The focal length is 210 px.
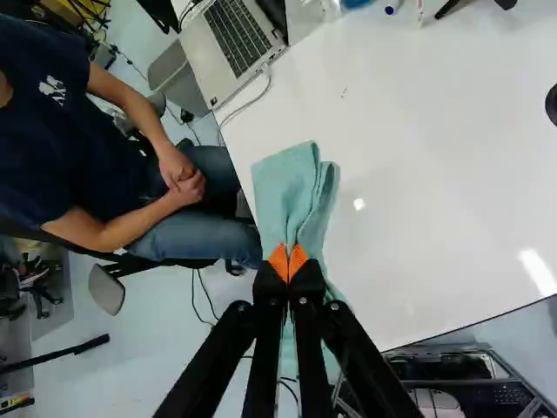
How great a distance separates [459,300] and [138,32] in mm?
3489

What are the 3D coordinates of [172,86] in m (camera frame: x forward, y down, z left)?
(1.328, -0.835, 0.733)

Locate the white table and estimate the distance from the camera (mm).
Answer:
[436, 166], 308 mm

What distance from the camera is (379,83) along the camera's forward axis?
14.17 inches

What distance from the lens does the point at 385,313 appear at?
0.307m

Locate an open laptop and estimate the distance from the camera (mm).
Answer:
[229, 43], 500 mm

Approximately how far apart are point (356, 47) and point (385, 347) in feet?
1.678

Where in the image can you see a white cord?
(251, 103)

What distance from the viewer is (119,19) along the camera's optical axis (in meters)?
2.518

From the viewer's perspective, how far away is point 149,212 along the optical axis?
2.196 feet

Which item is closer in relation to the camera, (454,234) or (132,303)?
(454,234)

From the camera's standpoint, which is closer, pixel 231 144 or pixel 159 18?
pixel 231 144

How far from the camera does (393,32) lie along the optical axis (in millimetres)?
361

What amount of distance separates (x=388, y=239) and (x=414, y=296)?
0.087m

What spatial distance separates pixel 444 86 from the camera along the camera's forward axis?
31.8cm

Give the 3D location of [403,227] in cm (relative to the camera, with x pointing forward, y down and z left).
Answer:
(31.4, 1.7, -17.6)

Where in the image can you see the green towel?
(291,188)

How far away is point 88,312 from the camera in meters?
1.957

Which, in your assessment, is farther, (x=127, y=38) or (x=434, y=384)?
(x=127, y=38)

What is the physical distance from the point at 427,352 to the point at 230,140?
1.079 metres

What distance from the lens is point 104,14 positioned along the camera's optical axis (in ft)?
9.008
